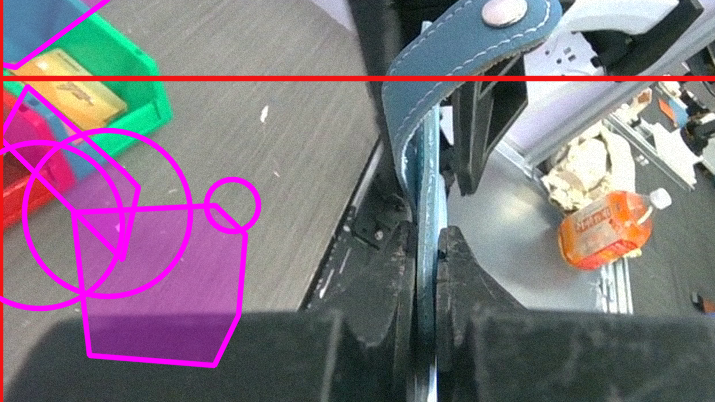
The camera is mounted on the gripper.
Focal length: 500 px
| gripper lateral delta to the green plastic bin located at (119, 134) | Left: 295 mm |
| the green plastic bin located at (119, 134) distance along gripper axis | 245 mm |
